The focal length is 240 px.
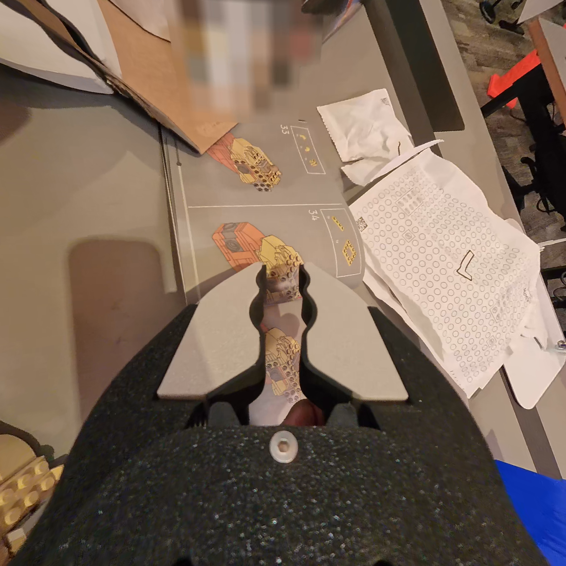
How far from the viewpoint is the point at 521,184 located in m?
2.265

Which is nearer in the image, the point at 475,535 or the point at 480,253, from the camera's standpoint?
the point at 475,535

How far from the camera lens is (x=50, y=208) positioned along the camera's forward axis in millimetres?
137

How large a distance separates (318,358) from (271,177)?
0.151 m

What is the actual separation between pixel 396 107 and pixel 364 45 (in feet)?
0.257

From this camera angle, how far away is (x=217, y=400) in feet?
0.207

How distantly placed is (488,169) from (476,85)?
2.919 meters

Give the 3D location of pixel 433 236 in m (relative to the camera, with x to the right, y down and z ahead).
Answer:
(0.143, -0.044, 0.227)

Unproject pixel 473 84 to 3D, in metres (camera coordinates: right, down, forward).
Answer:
(1.756, -1.835, 2.191)

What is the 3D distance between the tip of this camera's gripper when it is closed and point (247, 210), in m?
0.048

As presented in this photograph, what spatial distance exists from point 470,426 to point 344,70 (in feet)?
1.082

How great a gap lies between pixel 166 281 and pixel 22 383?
0.084 m

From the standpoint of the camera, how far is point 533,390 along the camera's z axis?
0.301 m

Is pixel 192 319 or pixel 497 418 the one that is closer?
pixel 192 319

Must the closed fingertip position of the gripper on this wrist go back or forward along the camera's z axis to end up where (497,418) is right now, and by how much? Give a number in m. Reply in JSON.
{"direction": "forward", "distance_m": 0.125}

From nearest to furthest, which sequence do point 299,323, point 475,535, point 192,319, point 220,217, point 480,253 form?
1. point 475,535
2. point 192,319
3. point 220,217
4. point 299,323
5. point 480,253

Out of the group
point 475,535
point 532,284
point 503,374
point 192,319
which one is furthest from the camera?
point 503,374

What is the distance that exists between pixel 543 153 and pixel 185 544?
71.54 inches

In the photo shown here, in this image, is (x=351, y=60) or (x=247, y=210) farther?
(x=351, y=60)

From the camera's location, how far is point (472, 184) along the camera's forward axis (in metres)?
0.252

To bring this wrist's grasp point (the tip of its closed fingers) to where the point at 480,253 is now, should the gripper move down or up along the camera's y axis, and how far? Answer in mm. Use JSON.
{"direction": "up", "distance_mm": 20}

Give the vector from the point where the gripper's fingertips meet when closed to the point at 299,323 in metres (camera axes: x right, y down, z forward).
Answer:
(0.013, 0.041, 0.039)

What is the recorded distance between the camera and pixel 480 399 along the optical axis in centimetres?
26.3

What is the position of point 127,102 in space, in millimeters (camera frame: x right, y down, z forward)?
(-106, -123, 162)

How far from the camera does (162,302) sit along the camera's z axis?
152mm

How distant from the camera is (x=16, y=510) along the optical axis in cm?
9.4

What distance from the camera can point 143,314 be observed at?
14.7 cm
